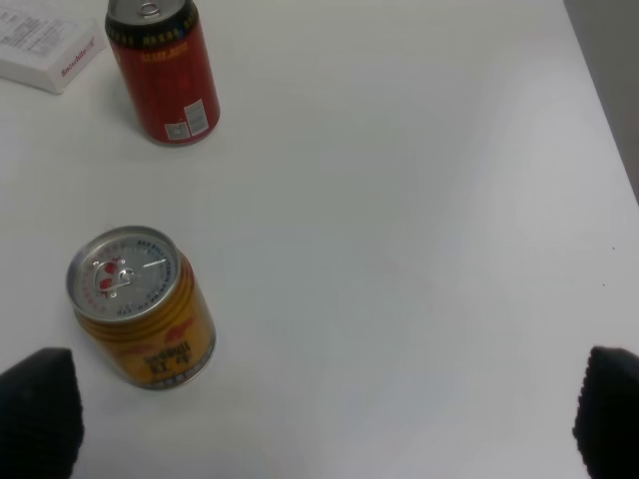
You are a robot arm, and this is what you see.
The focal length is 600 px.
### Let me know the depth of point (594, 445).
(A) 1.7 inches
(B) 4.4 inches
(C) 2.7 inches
B

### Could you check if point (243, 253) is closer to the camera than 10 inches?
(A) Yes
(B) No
B

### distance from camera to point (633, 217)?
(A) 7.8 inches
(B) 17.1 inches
B

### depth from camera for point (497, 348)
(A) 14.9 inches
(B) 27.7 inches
A

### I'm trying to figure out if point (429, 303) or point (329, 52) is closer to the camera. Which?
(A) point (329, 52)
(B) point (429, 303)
B

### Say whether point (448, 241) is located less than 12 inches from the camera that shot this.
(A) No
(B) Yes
A

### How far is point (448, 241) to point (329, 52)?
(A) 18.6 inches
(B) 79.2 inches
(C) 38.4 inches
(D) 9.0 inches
D

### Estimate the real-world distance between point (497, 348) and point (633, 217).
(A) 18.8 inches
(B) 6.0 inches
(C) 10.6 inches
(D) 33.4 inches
B

